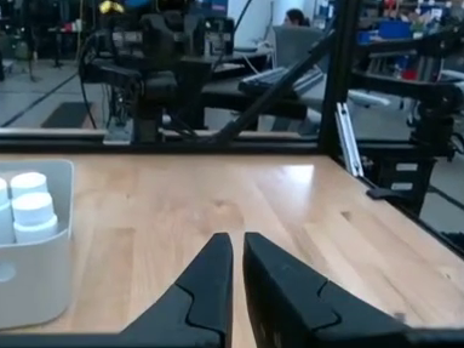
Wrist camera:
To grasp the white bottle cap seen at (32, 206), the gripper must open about 4cm.
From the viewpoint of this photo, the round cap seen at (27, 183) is 41cm away.
